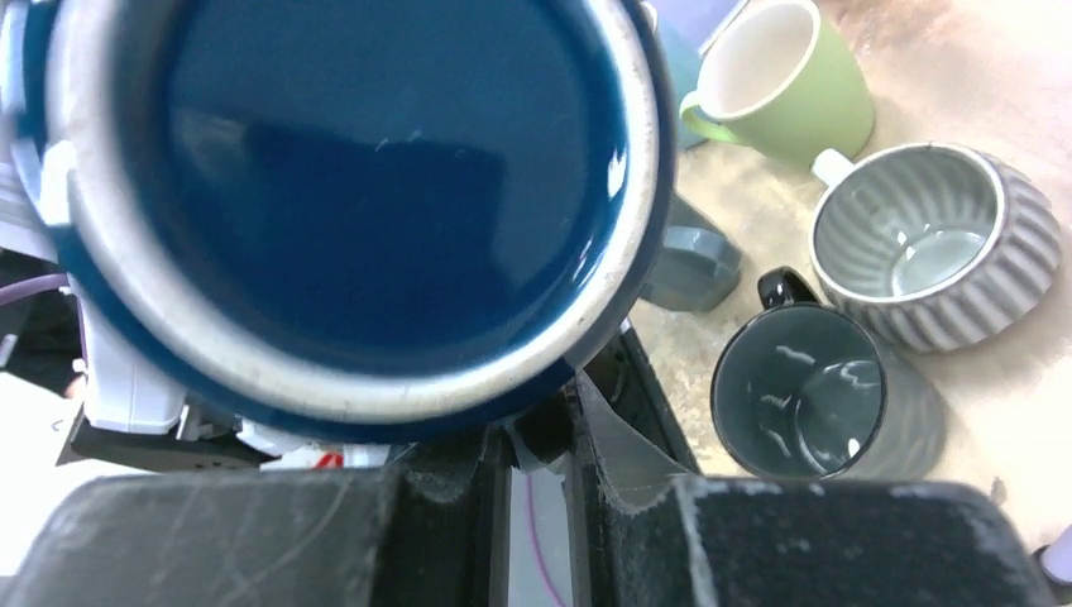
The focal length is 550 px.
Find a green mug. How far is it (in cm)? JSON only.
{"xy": [783, 95], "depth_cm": 31.2}
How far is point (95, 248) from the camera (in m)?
0.073
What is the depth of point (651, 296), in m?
0.392
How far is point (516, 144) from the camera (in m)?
0.103
